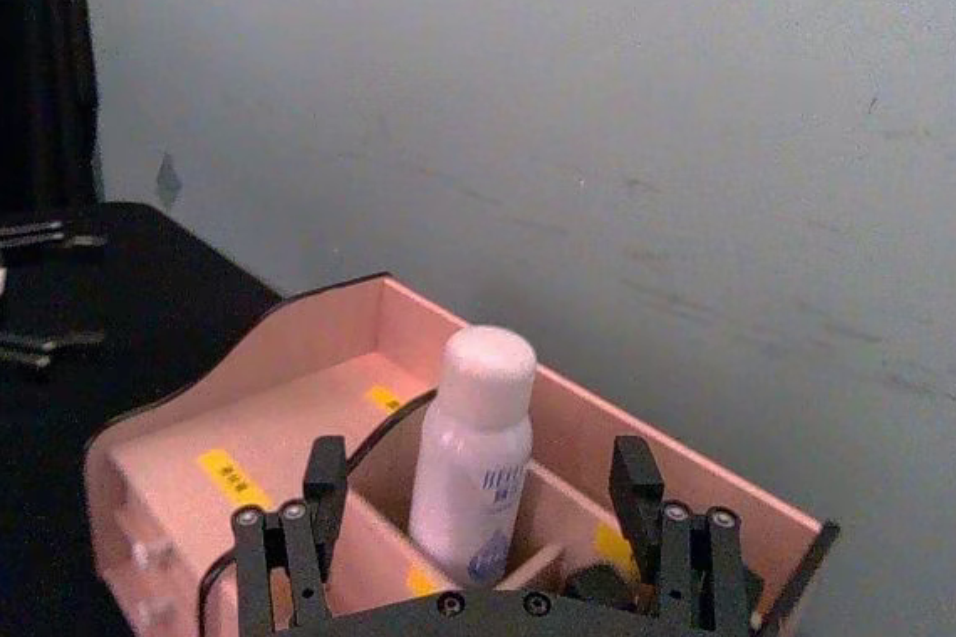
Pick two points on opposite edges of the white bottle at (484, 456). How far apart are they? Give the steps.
True size: about 4.3 cm
Edges: (420, 446), (529, 463)
Apparent size = sqrt((529 - 420)^2 + (463 - 446)^2) = 110 px
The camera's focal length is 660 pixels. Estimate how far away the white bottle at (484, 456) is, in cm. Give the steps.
Depth = focal length * true size / apparent size = 660 * 4.3 / 110 = 25.8 cm
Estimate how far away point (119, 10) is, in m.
0.846
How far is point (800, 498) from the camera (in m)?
0.365
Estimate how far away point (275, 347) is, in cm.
38.5
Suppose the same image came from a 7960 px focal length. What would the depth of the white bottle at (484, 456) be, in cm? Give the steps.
Depth = focal length * true size / apparent size = 7960 * 4.3 / 110 = 311.2 cm
